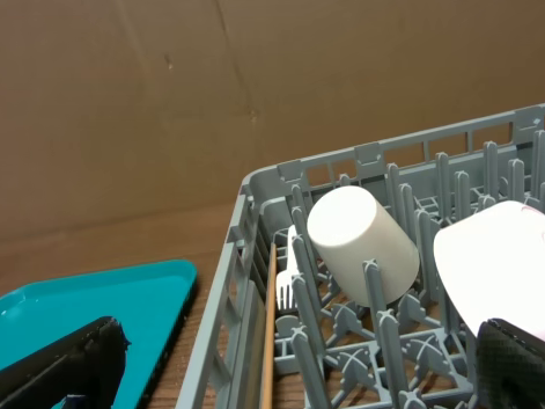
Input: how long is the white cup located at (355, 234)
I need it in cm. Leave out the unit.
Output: 10.4
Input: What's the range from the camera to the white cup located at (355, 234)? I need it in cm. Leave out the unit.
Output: 27.5
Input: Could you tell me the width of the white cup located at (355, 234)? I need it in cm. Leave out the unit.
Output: 6.5
